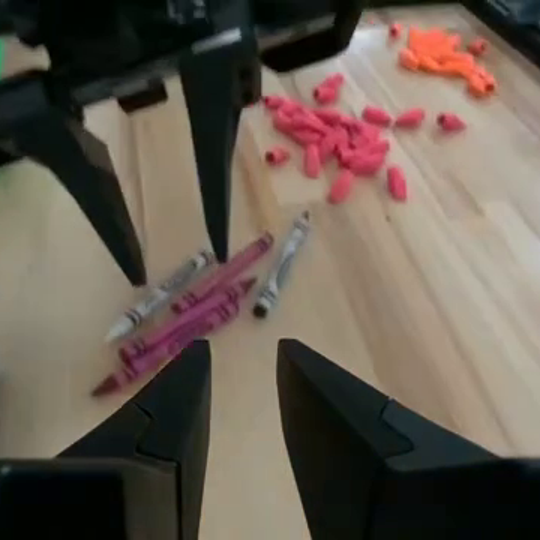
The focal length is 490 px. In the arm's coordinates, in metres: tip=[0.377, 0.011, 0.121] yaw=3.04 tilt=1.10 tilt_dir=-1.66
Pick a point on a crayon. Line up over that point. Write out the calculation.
Crayon: pixel (270, 291)
Going straight down, the gripper lands at: (231, 524)
Gap right in the picture ≈ 0.026 m
Gap up in the picture ≈ 0.122 m
Picture right, in the arm's axes = (cos(yaw), sin(yaw)) = (cos(3.04), sin(3.04)) = (-0.995, 0.101)
Picture up, in the arm's axes = (-sin(yaw), cos(yaw)) = (-0.101, -0.995)
Move = gap right × picture right + gap up × picture up = 0.026 × (-0.995, 0.101) + 0.122 × (-0.101, -0.995) = (-0.038, -0.119) m
Target = tip + move = (0.377, 0.011) + (-0.038, -0.119) = (0.339, -0.108) m
Distance to move = √((-0.038)² + (-0.119)²) = 0.125 m
Lined up before moving (within 0.02 m)? 0.125 ≥ 0.02, so no
